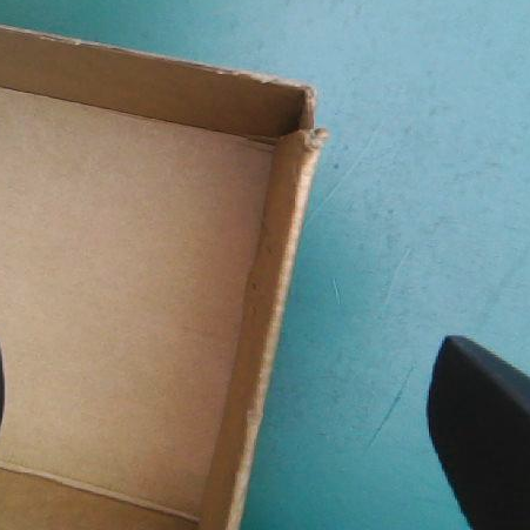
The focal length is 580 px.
With respect to the fingers, the box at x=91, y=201 is located on the left.
Looking down the gripper's axis, the fingertips are behind the box by 0.158 m.
